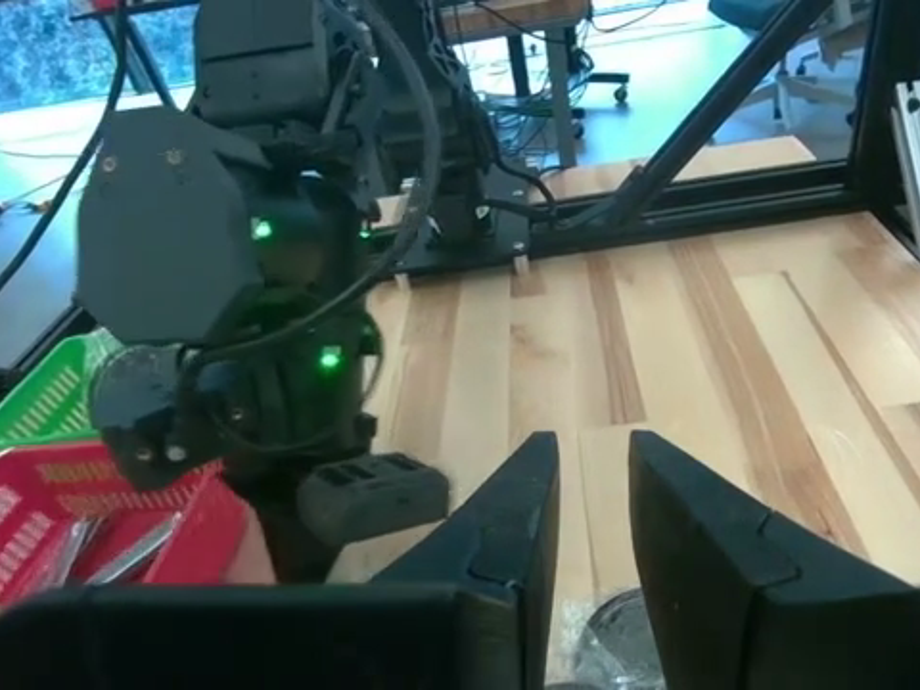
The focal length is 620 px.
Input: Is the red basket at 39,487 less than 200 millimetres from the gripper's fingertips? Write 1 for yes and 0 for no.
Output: 0
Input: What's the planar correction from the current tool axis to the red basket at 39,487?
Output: left: 317 millimetres, down: 149 millimetres
